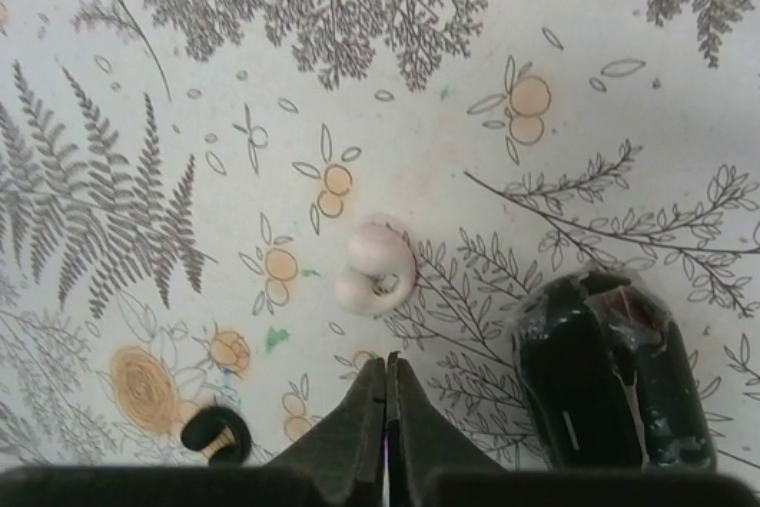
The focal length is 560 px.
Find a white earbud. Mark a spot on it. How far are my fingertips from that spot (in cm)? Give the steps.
Where the fingertips would meet: at (387, 372), depth ≈ 14.9 cm
White earbud: at (381, 254), depth ≈ 16.4 cm
Forward = object depth − fingertip depth = 16.4 − 14.9 = 1.5 cm
Right of the fingertips ≈ -0.2 cm
Down from the fingertips ≈ -3.2 cm
Straight-line distance = √(forward² + right² + down²) = √(1.5² + (-0.2)² + (-3.2)²) = 3.5 cm
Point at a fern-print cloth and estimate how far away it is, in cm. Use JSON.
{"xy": [171, 129], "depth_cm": 19.5}
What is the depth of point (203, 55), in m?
0.18
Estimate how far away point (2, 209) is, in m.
0.25
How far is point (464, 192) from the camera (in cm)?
15.4
